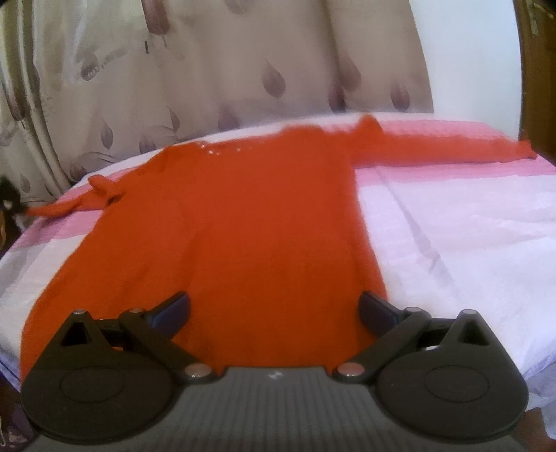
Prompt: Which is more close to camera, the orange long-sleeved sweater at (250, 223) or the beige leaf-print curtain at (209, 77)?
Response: The orange long-sleeved sweater.

